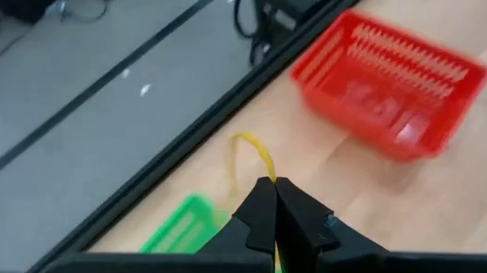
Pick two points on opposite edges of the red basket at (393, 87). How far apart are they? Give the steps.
Physical span ≈ 11.5 cm
Edges: (353, 134), (412, 36)
Span in pixels = sqrt((412 - 353)^2 + (134 - 36)^2) = 114 px
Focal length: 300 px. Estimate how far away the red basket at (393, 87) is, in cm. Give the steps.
Distance from the camera = focal length * physical span / span in pixels = 300 * 11.5 / 114 = 30.3 cm
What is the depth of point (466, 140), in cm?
29.8
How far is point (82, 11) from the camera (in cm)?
180.7
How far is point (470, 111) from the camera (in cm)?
31.0
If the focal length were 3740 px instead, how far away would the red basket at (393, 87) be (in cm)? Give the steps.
Distance from the camera = focal length * physical span / span in pixels = 3740 * 11.5 / 114 = 377.3 cm
